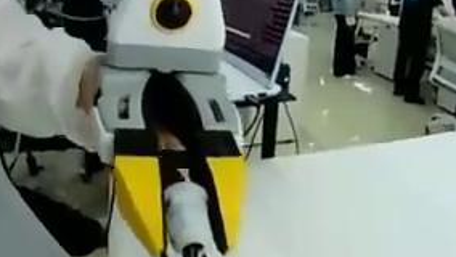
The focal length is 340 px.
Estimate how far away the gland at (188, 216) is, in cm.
15.4
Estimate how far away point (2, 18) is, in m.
0.30
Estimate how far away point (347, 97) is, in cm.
315.2
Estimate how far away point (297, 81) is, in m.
2.03
